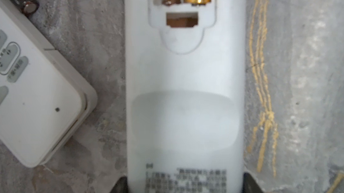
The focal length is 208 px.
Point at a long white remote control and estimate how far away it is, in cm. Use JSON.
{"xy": [183, 76], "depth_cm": 7.7}
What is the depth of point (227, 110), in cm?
7.8
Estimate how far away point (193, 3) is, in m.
0.077
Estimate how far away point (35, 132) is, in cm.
11.1
